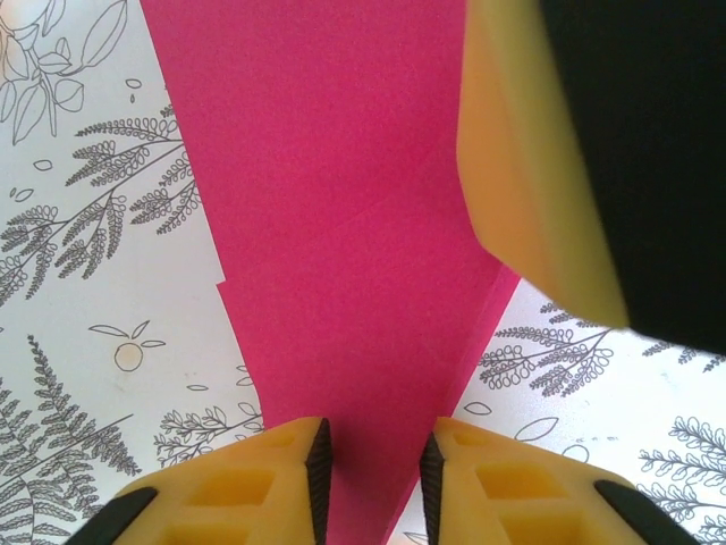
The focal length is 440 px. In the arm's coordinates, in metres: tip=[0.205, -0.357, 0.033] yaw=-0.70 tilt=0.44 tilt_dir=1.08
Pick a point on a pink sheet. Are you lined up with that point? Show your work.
Pink sheet: at (364, 295)
Going straight down, the gripper lands at: (381, 410)
Offset right in the image ≈ -0.004 m
Offset up in the image ≈ 0.028 m
Image right, in the arm's axes = (cos(yaw), sin(yaw)) = (cos(-0.70), sin(-0.70)) = (0.765, -0.644)
Image up, in the arm's axes = (-sin(yaw), cos(yaw)) = (0.644, 0.765)
Move = offset right × image right + offset up × image up = -0.004 × (0.765, -0.644) + 0.028 × (0.644, 0.765) = (0.015, 0.024) m
New position = tip + move = (0.205, -0.357) + (0.015, 0.024) = (0.220, -0.333) m
Distance to move = √(0.015² + 0.024²) = 0.028 m
Lined up (within 0.02 m)? 0.028 ≥ 0.02, so no
